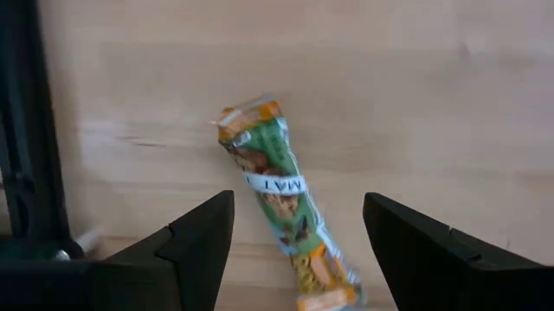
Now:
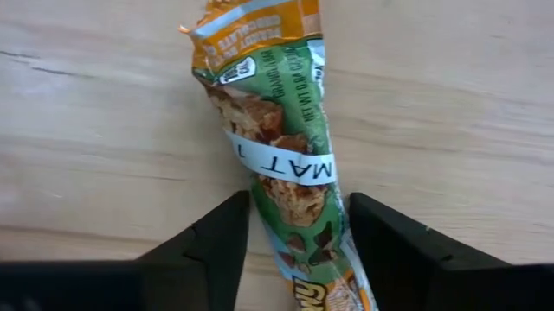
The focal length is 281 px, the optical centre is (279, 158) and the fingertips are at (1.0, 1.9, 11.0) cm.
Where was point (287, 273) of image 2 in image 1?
[286, 251]
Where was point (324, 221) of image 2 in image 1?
[300, 215]
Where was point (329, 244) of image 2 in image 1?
[307, 229]
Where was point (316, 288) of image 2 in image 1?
[303, 258]
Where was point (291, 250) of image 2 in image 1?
[285, 234]
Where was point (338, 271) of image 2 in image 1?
[315, 245]
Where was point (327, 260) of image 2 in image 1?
[307, 238]
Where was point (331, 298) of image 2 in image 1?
[313, 264]
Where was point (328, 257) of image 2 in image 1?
[307, 236]
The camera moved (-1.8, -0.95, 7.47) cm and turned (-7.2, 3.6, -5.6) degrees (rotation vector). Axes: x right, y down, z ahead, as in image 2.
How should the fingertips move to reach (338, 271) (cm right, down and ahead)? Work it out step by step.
Same point in image 1: (315, 245)
Lens distortion: small
With the camera's turn undone = (315, 245) rotated by (7.2, -3.6, 5.6) degrees = (290, 209)
Shift in y = 209 − 271 = -62 px
Pixels from centre = 209 − 158 = 51 px
Depth = (focal length × move down − pixels from centre × move ahead) / shift = (281 × (-0.95) − 51 × 7.47) / (-62) = (-266.95 − 380.97) / (-62) = -647.92 / (-62) = 10.5 cm
Right of the camera = (x − centre x) × depth / focal length = (338 − 279) × 10.5 / 281 = 2.2 cm
Down from the camera = (y − centre y) × depth / focal length = (271 − 158) × 10.5 / 281 = 4.2 cm
Offset = (right, down, depth) − fingertips = (2.2, 4.2, 10.5) − (1.0, 1.9, 11.0) = (1.2, 2.3, -0.5) cm
Would the fingertips close on that exact spot? no
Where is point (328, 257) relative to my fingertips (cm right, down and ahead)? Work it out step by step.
Same point in image 1: (307, 236)
Lens distortion: small
With the camera's turn undone = (307, 236) rotated by (7.2, -3.6, 5.6) degrees = (283, 200)
Shift in y = 200 − 257 = -57 px
Pixels from centre = 200 − 158 = 42 px
Depth = (focal length × move down − pixels from centre × move ahead) / shift = (281 × (-0.95) − 42 × 7.47) / (-57) = (-266.95 − 313.74) / (-57) = -580.69 / (-57) = 10.2 cm
Right of the camera = (x − centre x) × depth / focal length = (328 − 279) × 10.2 / 281 = 1.8 cm
Down from the camera = (y − centre y) × depth / focal length = (257 − 158) × 10.2 / 281 = 3.6 cm
Offset = (right, down, depth) − fingertips = (1.8, 3.6, 10.2) − (1.0, 1.9, 11.0) = (0.8, 1.7, -0.8) cm
Would the fingertips close on that exact spot? maybe
